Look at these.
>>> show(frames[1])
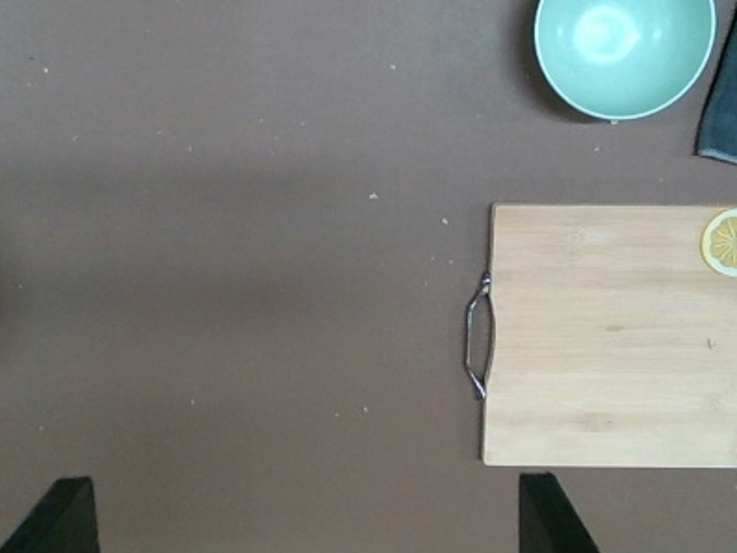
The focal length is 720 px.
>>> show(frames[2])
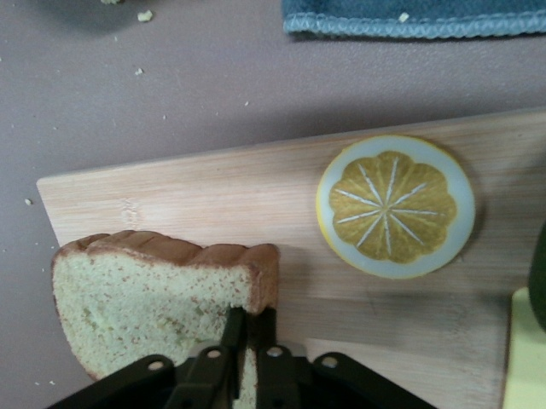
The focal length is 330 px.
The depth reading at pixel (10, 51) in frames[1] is fifty-eight centimetres.
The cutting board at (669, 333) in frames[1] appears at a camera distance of sixty-two centimetres.
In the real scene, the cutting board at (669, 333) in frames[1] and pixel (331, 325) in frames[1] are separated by twenty-nine centimetres, point to point.
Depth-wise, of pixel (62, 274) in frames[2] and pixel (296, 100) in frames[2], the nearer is pixel (296, 100) in frames[2].
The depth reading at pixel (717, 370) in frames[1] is sixty-three centimetres.
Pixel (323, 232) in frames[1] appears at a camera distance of sixty-one centimetres.
